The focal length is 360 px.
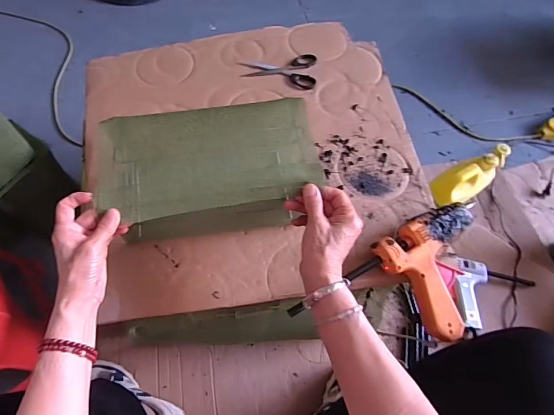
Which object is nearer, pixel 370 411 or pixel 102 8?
pixel 370 411

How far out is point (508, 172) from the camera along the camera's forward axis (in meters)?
1.09

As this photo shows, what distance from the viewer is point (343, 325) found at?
39.6 cm

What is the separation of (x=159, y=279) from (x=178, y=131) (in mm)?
223

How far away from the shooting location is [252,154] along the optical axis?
1.518 feet

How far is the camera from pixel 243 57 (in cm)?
73.0

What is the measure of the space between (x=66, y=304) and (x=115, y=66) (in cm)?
53.5

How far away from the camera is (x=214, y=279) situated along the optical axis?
1.743 feet

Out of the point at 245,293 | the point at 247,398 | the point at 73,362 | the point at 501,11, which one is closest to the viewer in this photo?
the point at 73,362

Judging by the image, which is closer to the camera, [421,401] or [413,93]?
[421,401]

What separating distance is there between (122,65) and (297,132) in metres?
0.45

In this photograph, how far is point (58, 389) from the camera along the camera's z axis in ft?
1.04

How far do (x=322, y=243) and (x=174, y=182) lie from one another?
191 millimetres

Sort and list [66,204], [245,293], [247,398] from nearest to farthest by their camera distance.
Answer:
[66,204], [245,293], [247,398]

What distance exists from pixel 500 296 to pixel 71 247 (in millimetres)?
928

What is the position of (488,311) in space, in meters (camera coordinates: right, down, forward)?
(0.473, 0.239, 0.902)

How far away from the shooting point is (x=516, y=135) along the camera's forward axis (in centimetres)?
114.6

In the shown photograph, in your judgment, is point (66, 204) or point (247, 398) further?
point (247, 398)

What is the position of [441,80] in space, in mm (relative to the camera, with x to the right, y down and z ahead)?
(534, -423, 1301)

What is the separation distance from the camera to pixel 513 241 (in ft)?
3.17

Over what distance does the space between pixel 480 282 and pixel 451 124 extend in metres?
0.49

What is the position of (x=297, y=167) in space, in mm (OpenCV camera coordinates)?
(23, -51, 466)

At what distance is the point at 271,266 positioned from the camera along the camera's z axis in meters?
0.55
